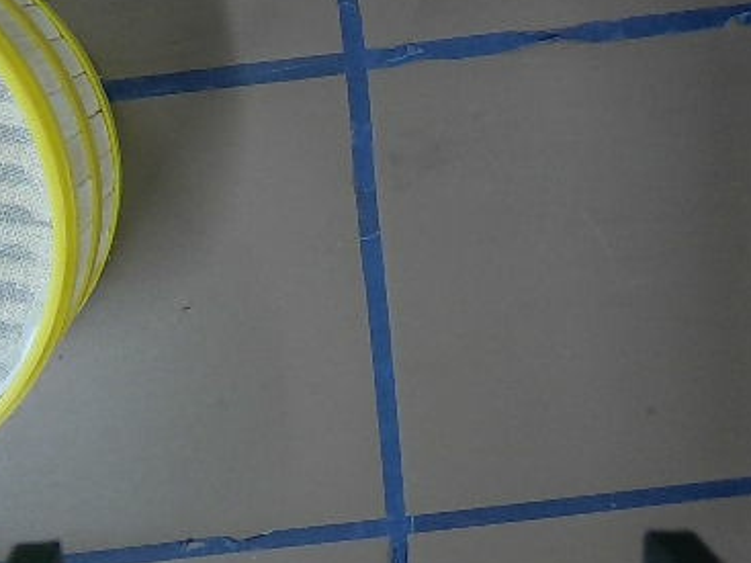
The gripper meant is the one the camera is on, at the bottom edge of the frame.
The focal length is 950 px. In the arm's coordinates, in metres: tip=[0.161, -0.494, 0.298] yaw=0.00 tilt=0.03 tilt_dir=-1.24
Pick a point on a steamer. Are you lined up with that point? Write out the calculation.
Steamer: pixel (78, 164)
Going straight down, the gripper lands at: (296, 245)
Error right in the image ≈ -0.082 m
Error up in the image ≈ 0.050 m
Image right, in the arm's axes = (cos(yaw), sin(yaw)) = (cos(0.00), sin(0.00)) = (1.000, 0.000)
Image up, in the arm's axes = (-sin(yaw), cos(yaw)) = (0.000, 1.000)
Move = error right · image right + error up · image up = -0.082 · (1.000, 0.000) + 0.050 · (0.000, 1.000) = (-0.082, 0.050) m
Target = tip + move = (0.161, -0.494) + (-0.082, 0.050) = (0.079, -0.444) m
Distance to move = √((-0.082)² + 0.050²) = 0.096 m
Lined up (within 0.02 m)? 0.096 ≥ 0.02, so no
